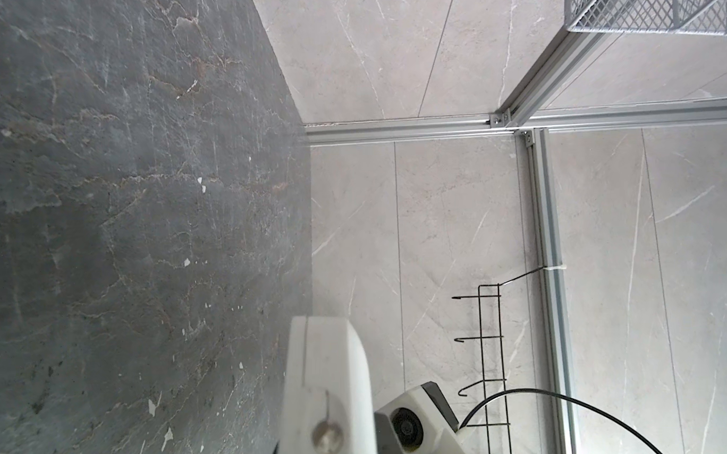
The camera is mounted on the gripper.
pixel <125, 264> range from camera - 0.155 metres.
camera depth of pixel <258, 182> - 0.364 metres.
pixel <508, 362> depth - 0.729 metres.
direct distance pixel <395, 333>–pixel <634, 380> - 0.462 metres.
pixel <86, 442> compared to pixel <634, 380>, nearer - Pixel <86, 442>.
